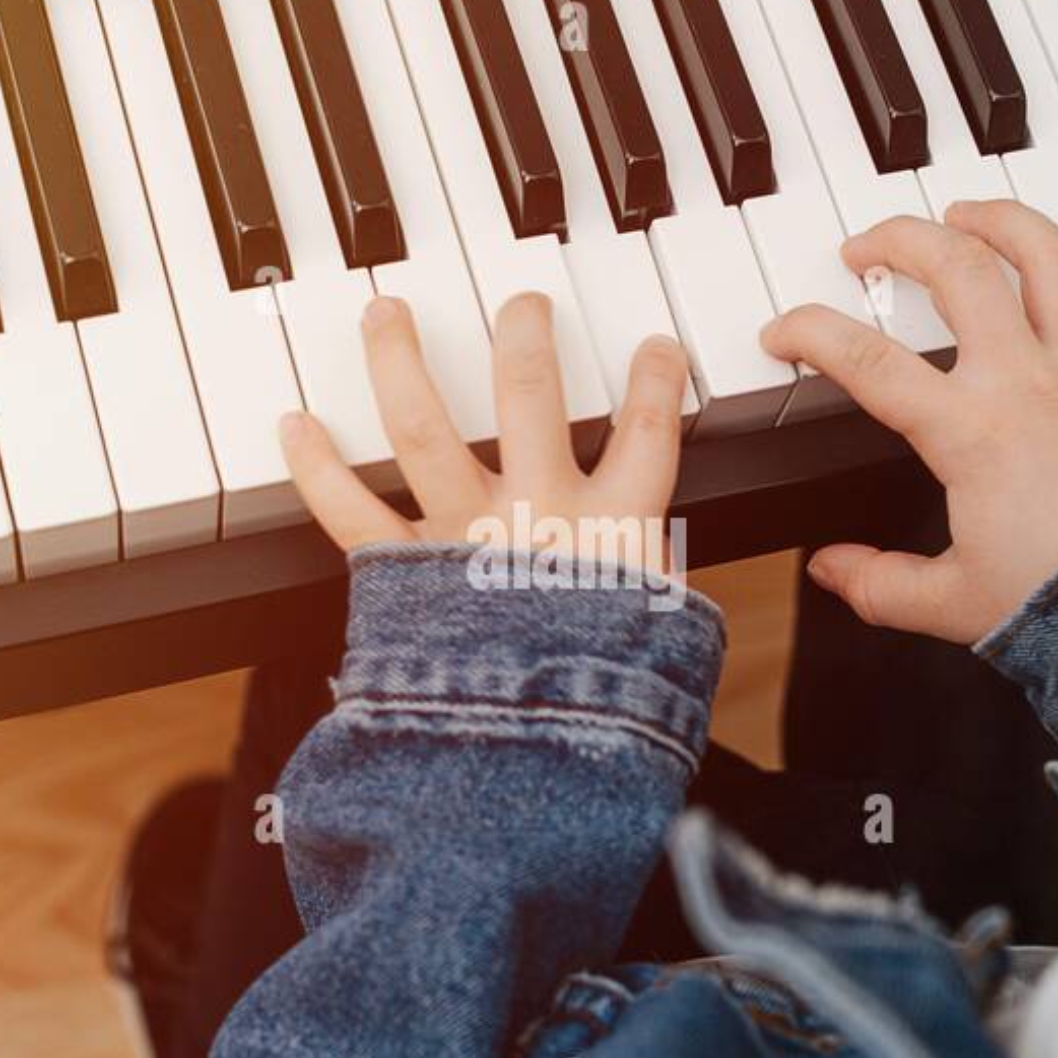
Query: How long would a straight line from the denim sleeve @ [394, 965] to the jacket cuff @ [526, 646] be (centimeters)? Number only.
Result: 7.8
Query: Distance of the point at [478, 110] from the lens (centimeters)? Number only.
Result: 56.8
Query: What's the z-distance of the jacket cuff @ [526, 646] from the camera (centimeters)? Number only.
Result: 53.4
